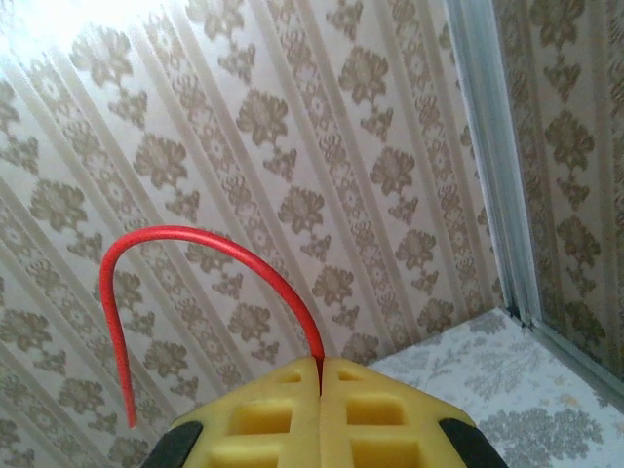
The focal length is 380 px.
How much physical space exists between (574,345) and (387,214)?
0.35 meters

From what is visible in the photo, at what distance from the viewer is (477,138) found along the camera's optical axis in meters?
0.54

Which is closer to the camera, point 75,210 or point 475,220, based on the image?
point 75,210

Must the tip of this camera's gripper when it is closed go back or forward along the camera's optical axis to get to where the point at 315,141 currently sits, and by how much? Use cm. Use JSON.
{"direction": "forward", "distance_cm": 41.5}

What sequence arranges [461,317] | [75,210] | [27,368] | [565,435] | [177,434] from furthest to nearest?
1. [461,317]
2. [27,368]
3. [75,210]
4. [565,435]
5. [177,434]

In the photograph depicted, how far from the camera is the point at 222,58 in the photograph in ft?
1.49

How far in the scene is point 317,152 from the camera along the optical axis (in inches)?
20.23

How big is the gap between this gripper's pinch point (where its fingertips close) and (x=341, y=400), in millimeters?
24

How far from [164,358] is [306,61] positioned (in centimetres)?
47.5

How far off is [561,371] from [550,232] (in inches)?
7.36

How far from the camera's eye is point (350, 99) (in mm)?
497

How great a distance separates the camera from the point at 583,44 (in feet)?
1.16

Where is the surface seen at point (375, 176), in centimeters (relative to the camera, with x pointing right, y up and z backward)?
(8.7, 8.1, -54.2)

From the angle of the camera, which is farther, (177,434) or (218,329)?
(218,329)

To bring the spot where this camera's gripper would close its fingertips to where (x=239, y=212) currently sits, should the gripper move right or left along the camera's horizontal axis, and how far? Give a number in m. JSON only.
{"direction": "left", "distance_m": 0.105}

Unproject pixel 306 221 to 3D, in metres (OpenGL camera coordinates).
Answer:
(-0.012, 0.017, -0.547)

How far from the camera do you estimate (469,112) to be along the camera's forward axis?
1.731ft

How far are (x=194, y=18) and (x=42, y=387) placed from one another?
56.2cm

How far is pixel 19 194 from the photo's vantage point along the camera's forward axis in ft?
1.52

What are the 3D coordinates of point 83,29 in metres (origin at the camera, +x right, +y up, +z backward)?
(-0.257, 0.226, -0.417)

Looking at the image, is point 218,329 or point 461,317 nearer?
point 218,329

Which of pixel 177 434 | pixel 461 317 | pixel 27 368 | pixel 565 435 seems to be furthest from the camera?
pixel 461 317

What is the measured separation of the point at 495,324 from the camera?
2.006 ft

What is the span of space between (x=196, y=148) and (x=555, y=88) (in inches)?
16.57

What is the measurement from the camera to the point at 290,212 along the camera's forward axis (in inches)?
21.15

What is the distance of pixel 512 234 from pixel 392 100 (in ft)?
0.91

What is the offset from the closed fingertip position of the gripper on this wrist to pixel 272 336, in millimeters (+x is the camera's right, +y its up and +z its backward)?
(-68, -128, -510)
